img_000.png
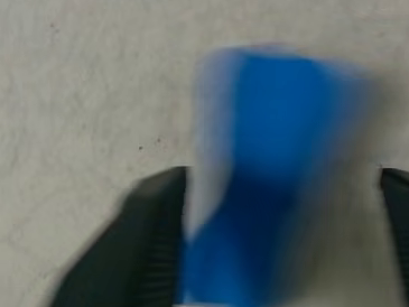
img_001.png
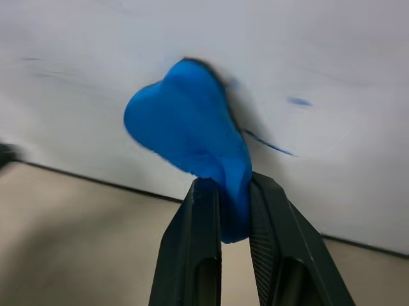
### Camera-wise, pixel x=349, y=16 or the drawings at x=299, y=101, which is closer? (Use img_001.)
pixel x=349, y=16

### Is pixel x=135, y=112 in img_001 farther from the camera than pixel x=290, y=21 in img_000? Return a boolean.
false

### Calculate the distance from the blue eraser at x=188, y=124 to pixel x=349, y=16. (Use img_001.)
~5.4 cm

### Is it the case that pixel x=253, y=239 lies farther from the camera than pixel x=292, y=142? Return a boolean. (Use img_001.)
false

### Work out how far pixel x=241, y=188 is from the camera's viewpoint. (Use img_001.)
~8.4 cm

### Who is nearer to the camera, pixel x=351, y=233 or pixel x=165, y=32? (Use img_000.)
pixel x=351, y=233

